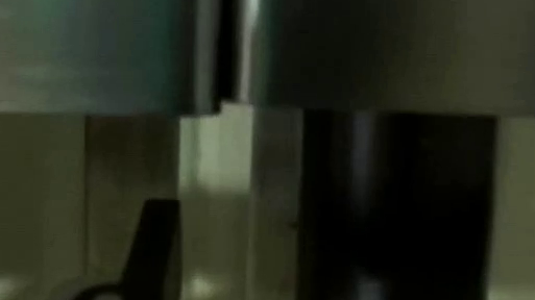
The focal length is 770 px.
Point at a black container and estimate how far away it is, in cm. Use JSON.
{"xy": [396, 267], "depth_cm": 15.1}
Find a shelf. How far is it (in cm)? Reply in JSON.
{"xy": [505, 39], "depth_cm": 12.7}
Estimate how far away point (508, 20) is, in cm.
12.6
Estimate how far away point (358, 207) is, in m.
0.15
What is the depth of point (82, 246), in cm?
21.7
